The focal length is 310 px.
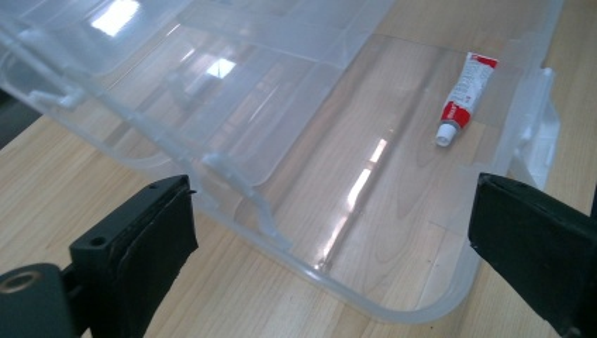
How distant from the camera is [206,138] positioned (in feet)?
1.144

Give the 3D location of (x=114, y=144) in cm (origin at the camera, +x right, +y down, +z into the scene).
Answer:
(-22.3, -3.0, 36.8)

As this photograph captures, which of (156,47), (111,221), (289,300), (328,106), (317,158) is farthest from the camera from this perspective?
(156,47)

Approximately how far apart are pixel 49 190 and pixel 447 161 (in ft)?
1.406

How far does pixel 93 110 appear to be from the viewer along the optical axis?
405 millimetres

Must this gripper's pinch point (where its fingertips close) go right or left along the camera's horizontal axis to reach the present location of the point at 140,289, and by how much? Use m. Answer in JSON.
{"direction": "left", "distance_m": 0.044}

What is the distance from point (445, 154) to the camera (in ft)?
0.944

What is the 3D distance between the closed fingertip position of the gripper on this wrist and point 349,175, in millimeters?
185

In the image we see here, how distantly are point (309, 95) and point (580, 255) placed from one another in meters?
0.316

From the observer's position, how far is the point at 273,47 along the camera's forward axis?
410 millimetres

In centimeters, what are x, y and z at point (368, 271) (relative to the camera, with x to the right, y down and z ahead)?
(5.6, 8.2, 24.7)

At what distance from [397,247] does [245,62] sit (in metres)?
0.297

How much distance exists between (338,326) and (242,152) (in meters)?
0.192

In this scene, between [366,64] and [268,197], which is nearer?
[268,197]

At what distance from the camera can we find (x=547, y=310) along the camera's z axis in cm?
7.0

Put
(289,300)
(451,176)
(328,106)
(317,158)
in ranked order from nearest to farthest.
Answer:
(289,300), (451,176), (317,158), (328,106)

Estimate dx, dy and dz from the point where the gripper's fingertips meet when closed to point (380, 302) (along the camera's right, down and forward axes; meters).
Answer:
(0.054, 0.095, 0.121)

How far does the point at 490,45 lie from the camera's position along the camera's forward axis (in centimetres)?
34.7

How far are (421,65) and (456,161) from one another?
5.14 inches

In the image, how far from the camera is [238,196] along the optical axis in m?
0.301

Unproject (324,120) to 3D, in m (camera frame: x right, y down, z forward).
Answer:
(0.028, -0.053, 0.333)

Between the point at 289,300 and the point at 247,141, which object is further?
the point at 247,141

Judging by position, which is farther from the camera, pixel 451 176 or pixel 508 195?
pixel 451 176

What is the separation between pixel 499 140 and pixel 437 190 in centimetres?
8.2

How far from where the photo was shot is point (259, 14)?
1.481 ft

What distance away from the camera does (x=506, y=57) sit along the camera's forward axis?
334 millimetres

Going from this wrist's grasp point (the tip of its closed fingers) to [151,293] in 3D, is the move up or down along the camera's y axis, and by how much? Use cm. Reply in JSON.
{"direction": "down", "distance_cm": 2.1}
